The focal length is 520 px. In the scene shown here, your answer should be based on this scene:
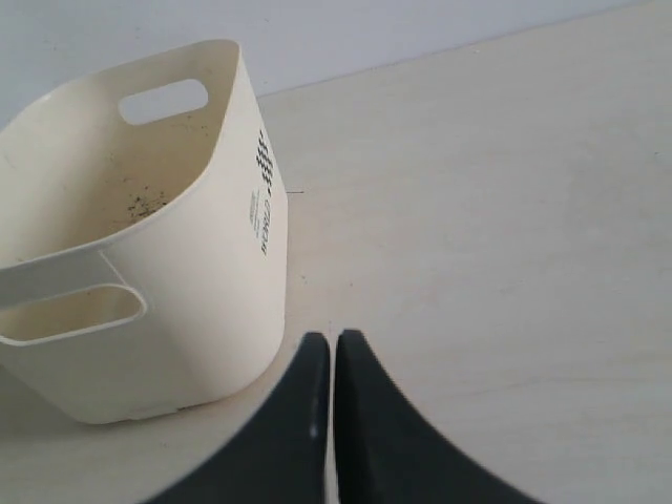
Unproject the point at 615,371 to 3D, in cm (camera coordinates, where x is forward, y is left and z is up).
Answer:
(26.8, -14.4, -7.2)

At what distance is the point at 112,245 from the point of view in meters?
0.213

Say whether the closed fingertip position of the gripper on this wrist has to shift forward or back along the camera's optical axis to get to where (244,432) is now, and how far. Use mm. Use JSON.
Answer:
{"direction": "back", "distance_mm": 44}

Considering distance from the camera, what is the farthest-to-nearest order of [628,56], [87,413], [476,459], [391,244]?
[628,56], [391,244], [87,413], [476,459]

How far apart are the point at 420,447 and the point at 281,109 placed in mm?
588

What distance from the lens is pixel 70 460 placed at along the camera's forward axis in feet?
1.031

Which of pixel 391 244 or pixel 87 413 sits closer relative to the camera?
pixel 87 413

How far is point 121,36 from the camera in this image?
60.9cm

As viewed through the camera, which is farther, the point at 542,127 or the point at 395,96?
the point at 395,96

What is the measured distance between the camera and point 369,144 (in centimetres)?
51.0

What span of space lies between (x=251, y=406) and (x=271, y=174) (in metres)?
0.161

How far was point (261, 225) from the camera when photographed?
32.3cm

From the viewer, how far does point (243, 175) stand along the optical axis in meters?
0.290

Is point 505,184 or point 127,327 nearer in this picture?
point 127,327

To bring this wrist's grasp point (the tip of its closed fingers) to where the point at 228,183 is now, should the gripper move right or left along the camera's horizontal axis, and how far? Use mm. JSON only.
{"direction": "left", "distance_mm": 52}

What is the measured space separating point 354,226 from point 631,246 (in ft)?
0.632

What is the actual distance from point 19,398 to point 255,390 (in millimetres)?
179

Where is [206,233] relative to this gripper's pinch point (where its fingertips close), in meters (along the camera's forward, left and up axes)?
(0.122, 0.059, 0.030)

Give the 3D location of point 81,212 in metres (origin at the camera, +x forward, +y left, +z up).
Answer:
(0.424, 0.206, 0.014)

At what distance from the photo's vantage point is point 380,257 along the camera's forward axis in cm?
38.0

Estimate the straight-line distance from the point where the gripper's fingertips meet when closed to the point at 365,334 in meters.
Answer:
0.213

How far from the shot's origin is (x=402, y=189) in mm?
438

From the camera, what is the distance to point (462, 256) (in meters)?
0.359

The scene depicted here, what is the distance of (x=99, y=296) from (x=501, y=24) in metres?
0.525

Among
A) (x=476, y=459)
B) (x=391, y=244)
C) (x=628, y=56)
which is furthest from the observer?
(x=628, y=56)

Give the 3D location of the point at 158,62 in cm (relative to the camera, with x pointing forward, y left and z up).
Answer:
(40.0, 13.5, 12.9)

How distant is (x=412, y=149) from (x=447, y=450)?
0.426m
